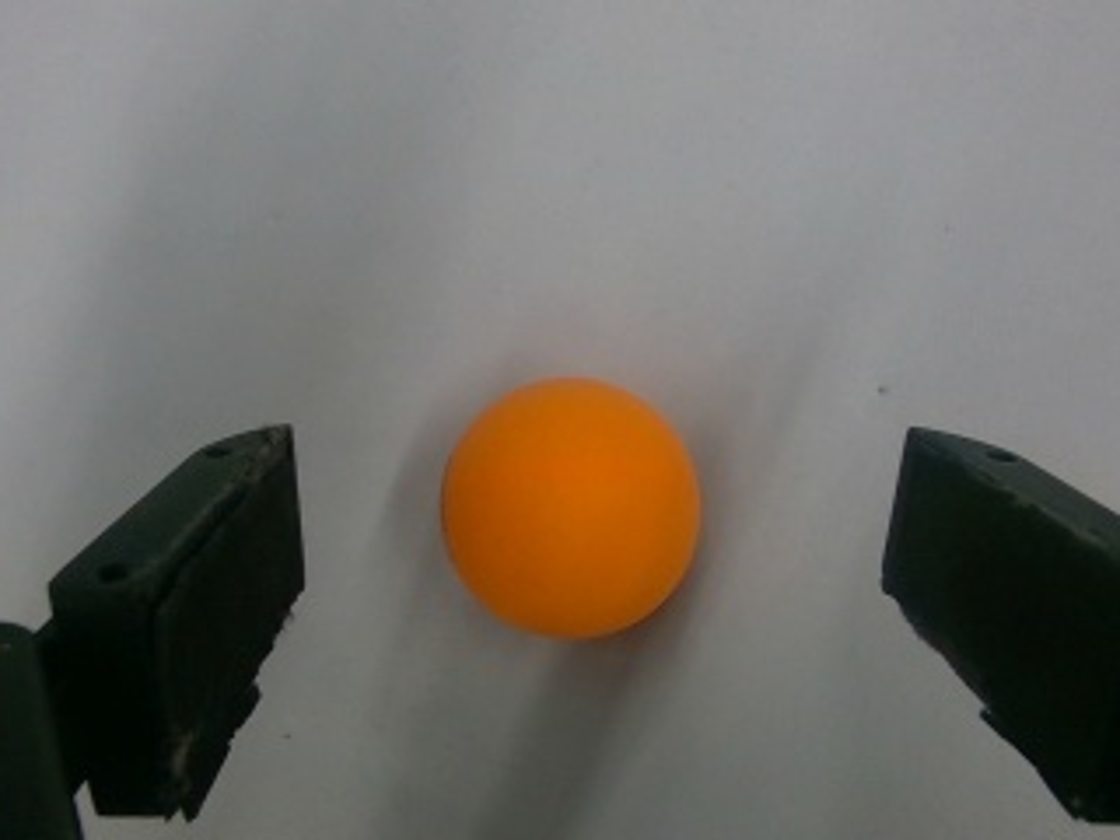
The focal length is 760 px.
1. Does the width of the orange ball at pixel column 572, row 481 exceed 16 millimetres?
Yes
